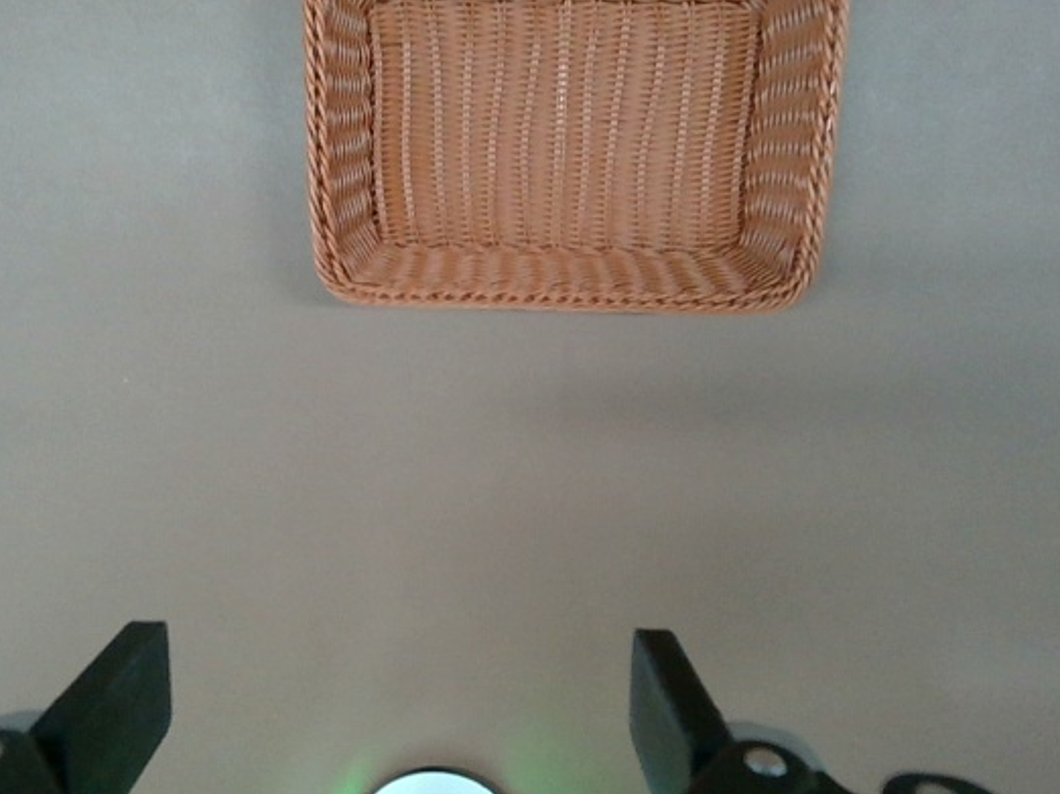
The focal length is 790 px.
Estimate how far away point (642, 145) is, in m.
0.567
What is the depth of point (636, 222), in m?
0.582
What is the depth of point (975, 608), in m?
0.662
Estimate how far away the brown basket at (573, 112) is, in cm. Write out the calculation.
True size ≈ 34.0 cm
Opposite edges: (309, 109), (835, 117)
Size in pixels = sqrt((835 - 309)^2 + (117 - 109)^2) = 526 px
Depth = focal length * true size / size in pixels = 790 * 34.0 / 526 = 51.1 cm
